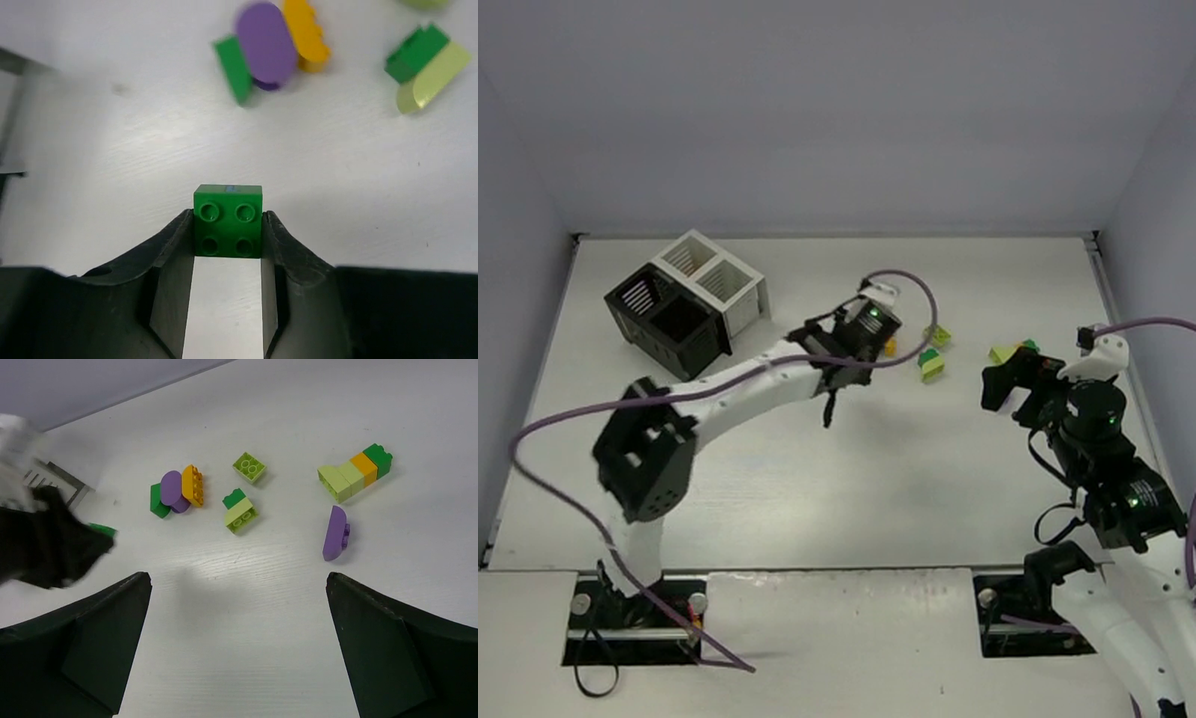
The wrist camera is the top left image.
Give the depth of the tabletop at pixel [112, 165] relative to the camera.
1) 11 inches 2) 6 inches
1)
What is the true 3D distance from the tabletop at pixel [112, 165] to the spot at [300, 18]?
1) 31 inches 2) 16 inches 3) 8 inches
3)
Is the spot at [367, 140] nearer than 4 inches to the camera or not?
1) Yes 2) No
2)
How far is it from the spot at [192, 121] over to the spot at [411, 127]?
1) 7 inches 2) 4 inches
1)
I'm wondering how far the spot at [359, 154] is from the spot at [433, 249].
1) 4 inches 2) 13 inches 3) 7 inches 4) 2 inches
1)
